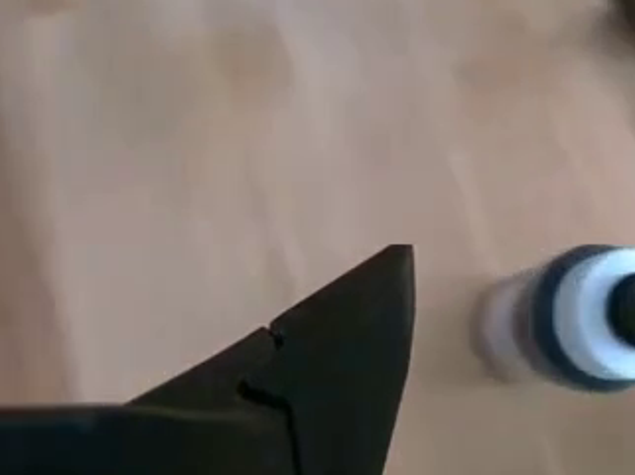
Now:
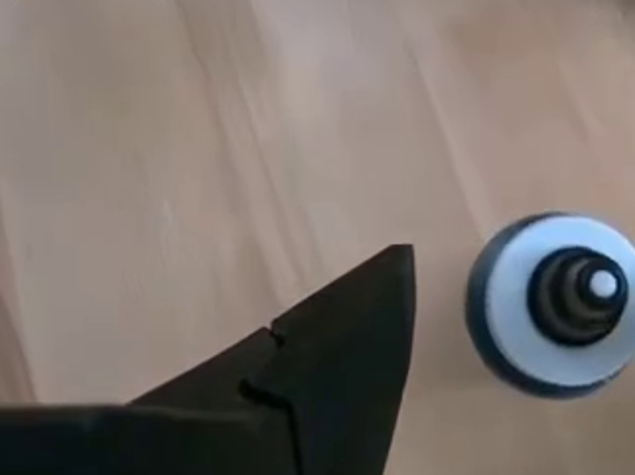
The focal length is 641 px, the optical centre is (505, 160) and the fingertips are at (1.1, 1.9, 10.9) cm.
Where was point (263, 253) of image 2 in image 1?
[285, 260]
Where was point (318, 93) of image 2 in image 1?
[339, 120]
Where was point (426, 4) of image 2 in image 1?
[437, 47]
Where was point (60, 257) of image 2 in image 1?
[104, 257]
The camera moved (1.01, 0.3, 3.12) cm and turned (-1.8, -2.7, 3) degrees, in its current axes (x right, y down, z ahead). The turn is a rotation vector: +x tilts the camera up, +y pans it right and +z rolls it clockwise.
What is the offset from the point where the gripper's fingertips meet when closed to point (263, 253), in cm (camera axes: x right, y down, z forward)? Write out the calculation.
Match in image 1: (285, 260)
Lens distortion: small
With the camera's turn undone = (285, 260) rotated by (1.8, 2.7, -3) degrees = (324, 249)
Parallax in x = 324 - 263 = 61 px
Pixels from centre = 324 - 505 = -181 px
Depth = (focal length * move right - pixels from centre * move ahead) / parallax = (641 * 1.01 - (-181) * 3.12) / 61 = (647.41 - (-564.72)) / 61 = 1212.13 / 61 = 19.9 cm
Right of the camera = (x - centre x) * depth / focal length = (263 - 505) * 19.9 / 641 = -7.5 cm
Down from the camera = (y - centre y) * depth / focal length = (253 - 160) * 19.9 / 641 = 2.9 cm
From the fingertips = (right, down, depth) - fingertips = (-7.5, 2.9, 19.9) - (1.1, 1.9, 10.9) = (-8.6, 1.0, 9.0) cm
Would closing now pinch that exact spot? no
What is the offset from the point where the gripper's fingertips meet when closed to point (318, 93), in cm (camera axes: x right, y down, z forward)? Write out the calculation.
Match in image 1: (339, 120)
Lens distortion: small
With the camera's turn undone = (339, 120) rotated by (1.8, 2.7, -3) degrees = (368, 108)
Parallax in x = 368 - 318 = 50 px
Pixels from centre = 368 - 505 = -137 px
Depth = (focal length * move right - pixels from centre * move ahead) / parallax = (641 * 1.01 - (-137) * 3.12) / 50 = (647.41 - (-427.44)) / 50 = 1074.85 / 50 = 21.5 cm
Right of the camera = (x - centre x) * depth / focal length = (318 - 505) * 21.5 / 641 = -6.3 cm
Down from the camera = (y - centre y) * depth / focal length = (93 - 160) * 21.5 / 641 = -2.2 cm
From the fingertips = (right, down, depth) - fingertips = (-6.3, -2.2, 21.5) - (1.1, 1.9, 10.9) = (-7.4, -4.1, 10.6) cm
Would closing now pinch that exact spot? no
